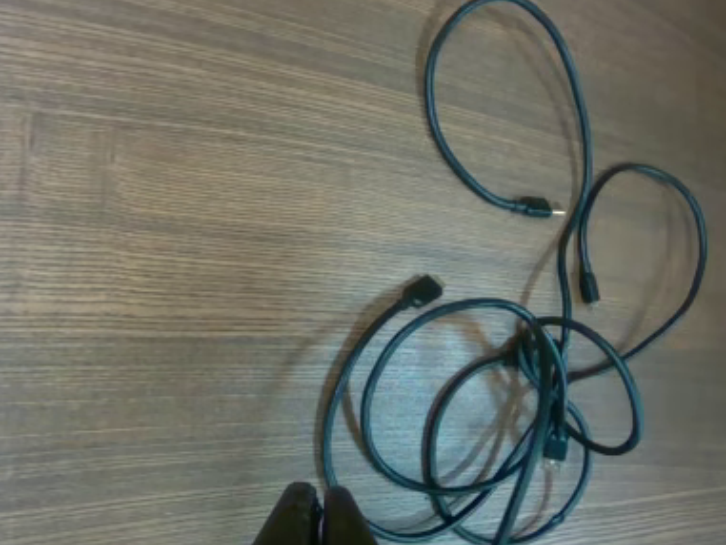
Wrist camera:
Tell me the distance from the camera to point column 305, row 40.
Answer: About 356 millimetres.
Distance between point column 305, row 40 and point column 435, row 460 please
Answer: About 264 millimetres.
Tell me the distance from the viewpoint to point column 679, row 33.
Answer: About 542 millimetres.
